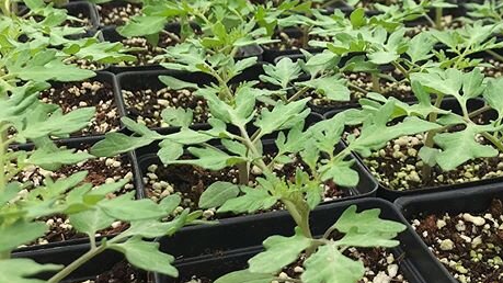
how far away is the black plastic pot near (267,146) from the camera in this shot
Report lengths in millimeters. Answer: 460mm or so.
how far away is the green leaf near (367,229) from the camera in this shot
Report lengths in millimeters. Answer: 343mm or so.
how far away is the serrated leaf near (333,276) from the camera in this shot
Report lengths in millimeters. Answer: 323mm or so.
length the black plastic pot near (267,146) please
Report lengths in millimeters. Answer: 91mm, roughly.
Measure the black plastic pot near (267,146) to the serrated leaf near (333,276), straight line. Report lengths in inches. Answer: It comes to 5.6in.
